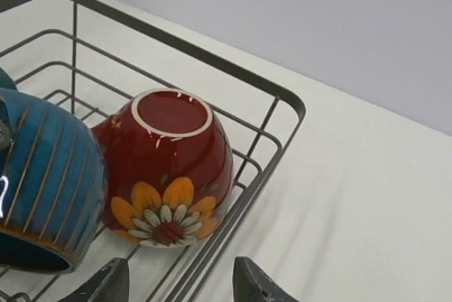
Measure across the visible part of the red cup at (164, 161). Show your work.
True size ≈ 11.1 cm
Opposite edges: (156, 90), (174, 245)
Size in the image = √((174 - 156)² + (245 - 90)²) = 156 px
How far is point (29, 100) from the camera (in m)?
0.179
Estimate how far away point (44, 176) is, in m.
0.168
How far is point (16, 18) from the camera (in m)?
0.539
